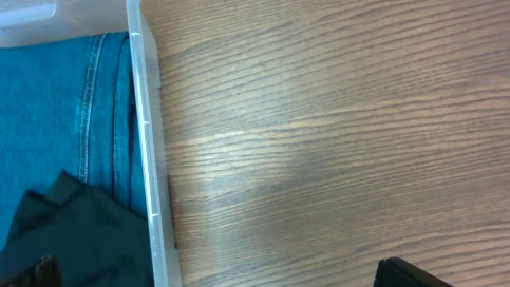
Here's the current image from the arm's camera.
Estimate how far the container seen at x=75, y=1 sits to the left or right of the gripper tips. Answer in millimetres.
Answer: left: 144
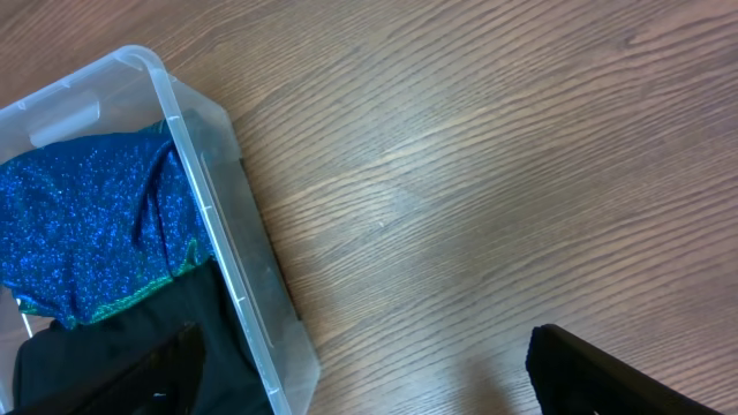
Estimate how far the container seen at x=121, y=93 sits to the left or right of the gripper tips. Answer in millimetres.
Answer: left: 241
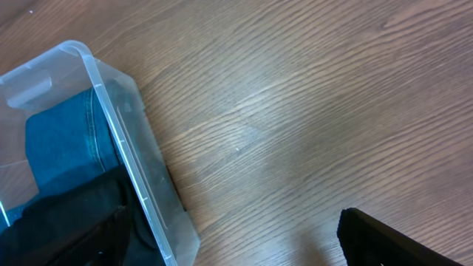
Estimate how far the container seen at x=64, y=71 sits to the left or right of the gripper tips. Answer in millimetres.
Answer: left: 253
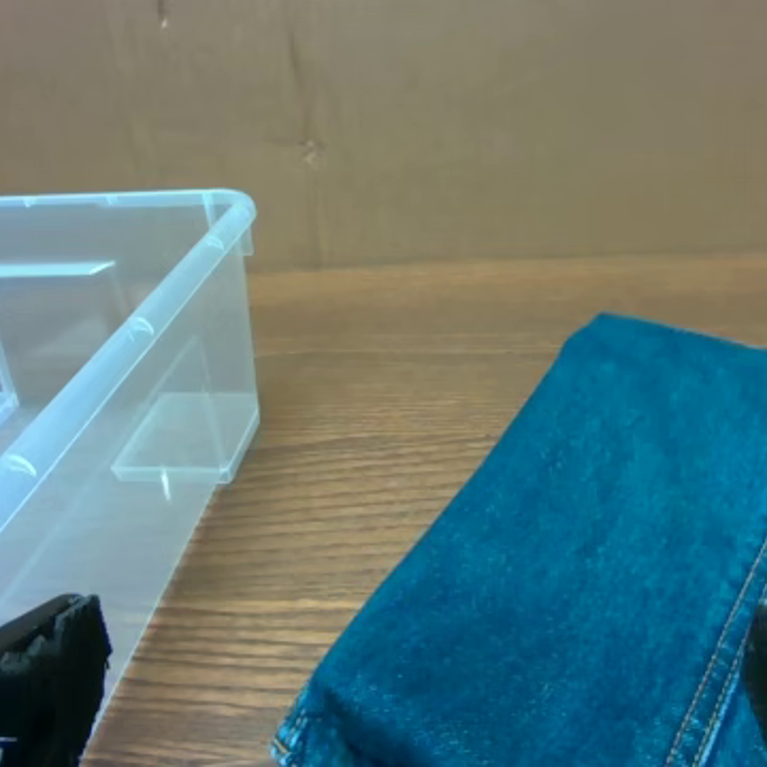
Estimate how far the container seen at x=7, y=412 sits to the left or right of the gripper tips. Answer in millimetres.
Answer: left: 273
